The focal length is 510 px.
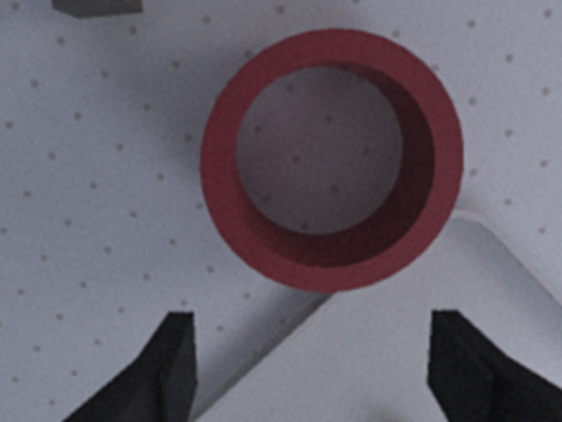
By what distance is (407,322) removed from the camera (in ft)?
0.823

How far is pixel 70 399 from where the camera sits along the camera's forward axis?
0.854 feet

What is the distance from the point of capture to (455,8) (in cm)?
22.2

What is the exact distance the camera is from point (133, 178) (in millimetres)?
235

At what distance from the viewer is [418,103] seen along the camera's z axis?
0.600 ft

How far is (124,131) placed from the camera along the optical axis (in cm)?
23.0

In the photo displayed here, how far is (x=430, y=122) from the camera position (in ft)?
0.605

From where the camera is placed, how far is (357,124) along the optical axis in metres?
0.232
